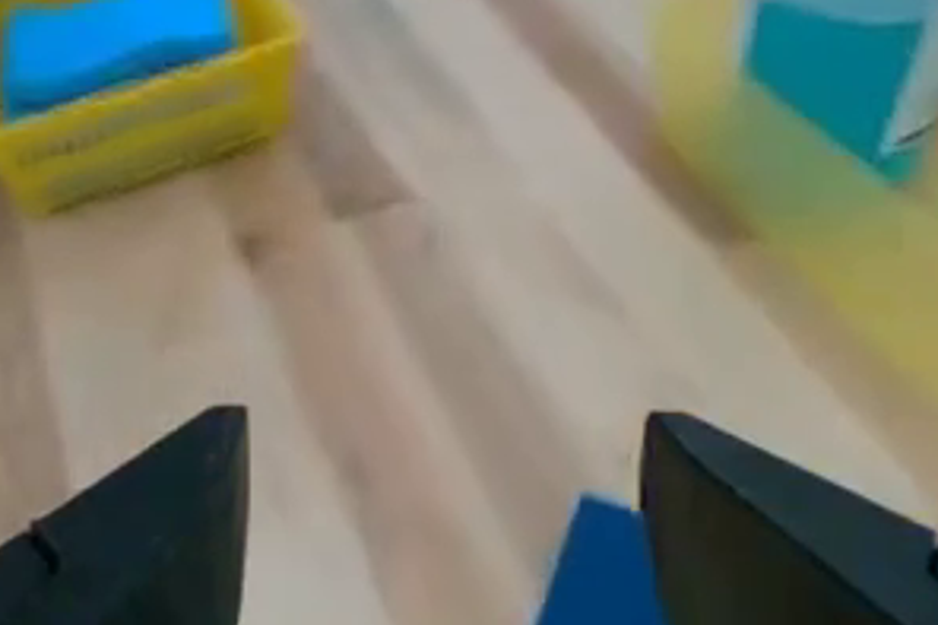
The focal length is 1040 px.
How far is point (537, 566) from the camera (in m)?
0.33
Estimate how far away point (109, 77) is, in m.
0.46
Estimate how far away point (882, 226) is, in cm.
34.2
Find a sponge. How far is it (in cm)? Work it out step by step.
Position in the image: (87, 46)
Edges: (2, 67), (229, 7)
Size in pixels = √((229 - 2)² + (67 - 7)²) = 235 px
Real size ≈ 10.5 cm
Depth = focal length · real size / size in pixels = 1040 · 10.5 / 235 = 46.5 cm
